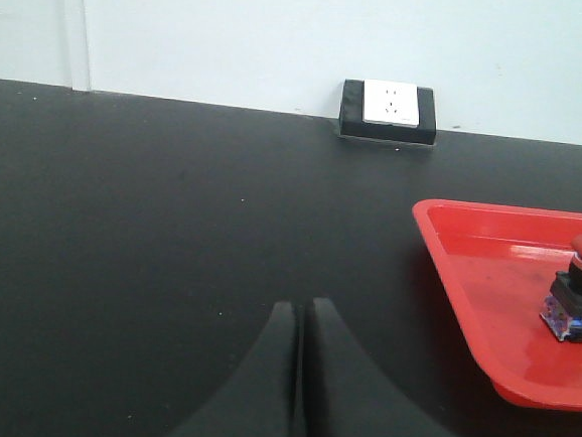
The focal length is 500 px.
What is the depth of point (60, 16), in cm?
78.3
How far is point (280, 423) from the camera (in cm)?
7.0
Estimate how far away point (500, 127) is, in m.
0.854
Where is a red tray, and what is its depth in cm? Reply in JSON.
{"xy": [497, 256], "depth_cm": 48.1}
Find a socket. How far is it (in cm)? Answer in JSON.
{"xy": [390, 103], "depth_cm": 78.0}
